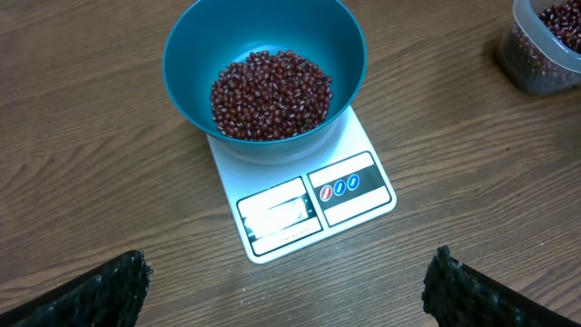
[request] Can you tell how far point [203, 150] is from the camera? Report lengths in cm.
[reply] 32.3
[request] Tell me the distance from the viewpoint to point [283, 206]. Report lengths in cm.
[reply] 28.0
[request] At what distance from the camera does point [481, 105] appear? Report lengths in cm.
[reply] 33.5
